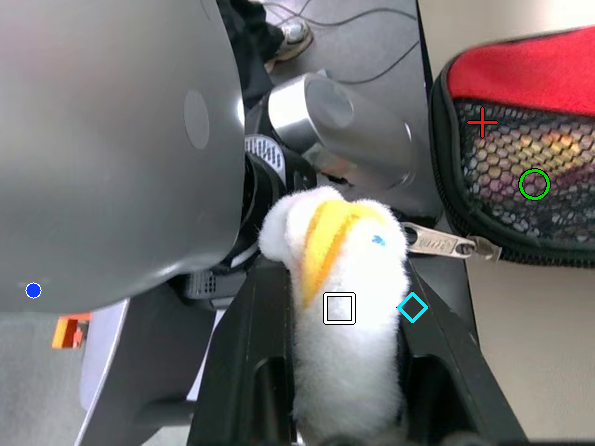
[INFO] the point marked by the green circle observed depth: 160mm
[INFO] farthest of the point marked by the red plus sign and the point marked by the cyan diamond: The point marked by the red plus sign
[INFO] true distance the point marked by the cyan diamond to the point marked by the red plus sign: 150mm
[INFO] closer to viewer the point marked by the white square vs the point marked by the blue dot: The point marked by the white square
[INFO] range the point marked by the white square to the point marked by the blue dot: 82mm
